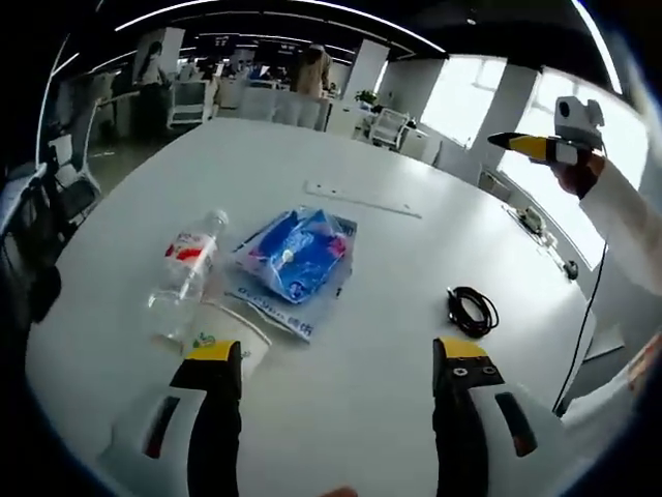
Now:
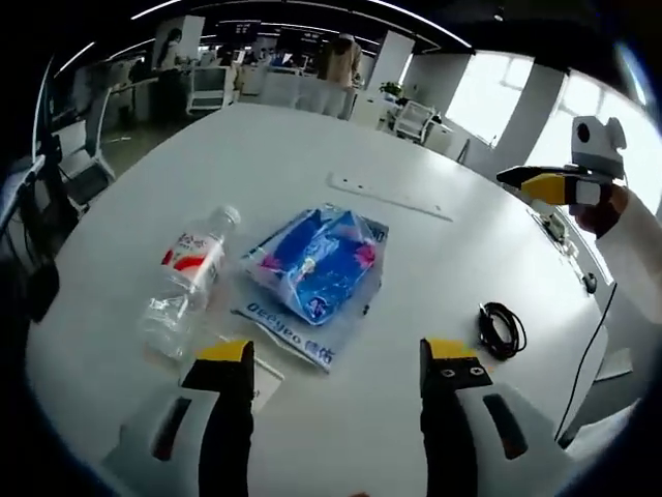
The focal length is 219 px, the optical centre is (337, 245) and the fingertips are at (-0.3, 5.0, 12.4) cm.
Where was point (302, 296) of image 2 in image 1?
[284, 279]
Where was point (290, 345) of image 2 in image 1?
[274, 320]
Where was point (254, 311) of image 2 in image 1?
[244, 293]
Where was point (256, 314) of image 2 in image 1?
[245, 295]
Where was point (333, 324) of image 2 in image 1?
[311, 303]
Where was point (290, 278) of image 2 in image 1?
[272, 262]
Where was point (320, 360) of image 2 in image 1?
[301, 333]
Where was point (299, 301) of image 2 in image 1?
[281, 283]
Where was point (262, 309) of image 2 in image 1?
[249, 292]
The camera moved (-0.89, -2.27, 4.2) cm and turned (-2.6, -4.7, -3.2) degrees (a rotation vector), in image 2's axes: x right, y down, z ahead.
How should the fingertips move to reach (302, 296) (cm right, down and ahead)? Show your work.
Same point in image 1: (284, 279)
Lens distortion: small
Corrected for the turn = (284, 279) rotated by (2.6, 4.7, 3.2) degrees = (301, 266)
Shift in y = 266 − 296 = -30 px
Pixels from centre = 266 − 245 = 21 px
Depth = (focal length × move down − pixels from centre × move ahead) / shift = (219 × (-2.27) − 21 × 4.2) / (-30) = (-497.13 − 88.2) / (-30) = -585.33 / (-30) = 19.5 cm
Right of the camera = (x − centre x) × depth / focal length = (302 − 337) × 19.5 / 219 = -3.1 cm
Down from the camera = (y − centre y) × depth / focal length = (296 − 245) × 19.5 / 219 = 4.5 cm
From the fingertips = (right, down, depth) − fingertips = (-3.1, 4.5, 19.5) − (-0.3, 5.0, 12.4) = (-2.8, -0.5, 7.1) cm
Between the fingers? no
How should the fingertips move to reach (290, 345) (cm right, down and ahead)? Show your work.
Same point in image 1: (274, 320)
Lens distortion: too large to triangulate
Estimated depth ≈ 17.0 cm
Right of the camera ≈ -4.0 cm
Down from the camera ≈ 8.5 cm
From the fingertips = (right, down, depth) − fingertips = (-4.0, 8.5, 17.0) − (-0.3, 5.0, 12.4) = (-3.7, 3.5, 4.6) cm
Between the fingers? no
